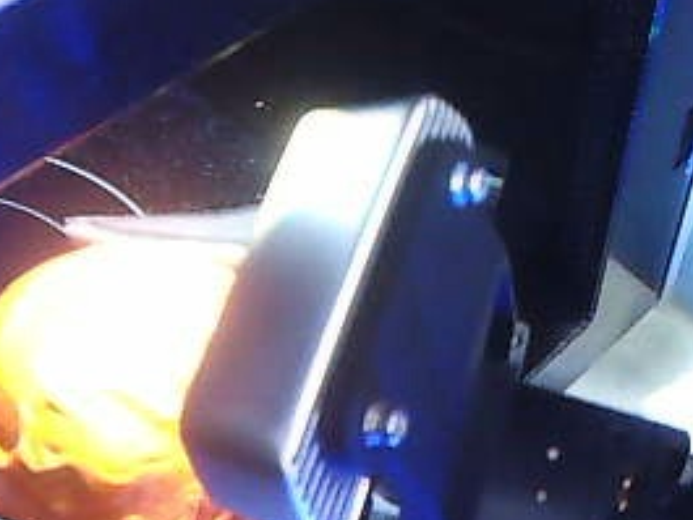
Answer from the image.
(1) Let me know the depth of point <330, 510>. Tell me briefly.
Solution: Maybe 17.9 centimetres.
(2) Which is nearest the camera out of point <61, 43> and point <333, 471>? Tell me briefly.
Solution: Should be point <61, 43>.
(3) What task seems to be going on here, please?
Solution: A gripper seems to be reaching for or holding a bright yellow-orange object, though its exact purpose isn't clear.
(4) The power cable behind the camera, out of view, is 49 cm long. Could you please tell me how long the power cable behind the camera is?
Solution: 49 cm
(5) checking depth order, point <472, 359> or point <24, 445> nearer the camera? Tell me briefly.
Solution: I'd say point <472, 359>.
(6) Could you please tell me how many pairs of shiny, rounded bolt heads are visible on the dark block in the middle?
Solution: Two pairs
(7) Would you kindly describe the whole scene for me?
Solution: A silver and dark block with ridged edges sits at an angle in the middle, under strong blue-tinted light. To its left is a very bright, overexposed yellow-orange object with an uneven lower surface. The background is mostly dark, with blue at the upper left and pale surfaces on the right.
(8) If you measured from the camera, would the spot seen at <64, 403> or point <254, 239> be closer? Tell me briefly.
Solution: Point <254, 239> is closer to the camera.
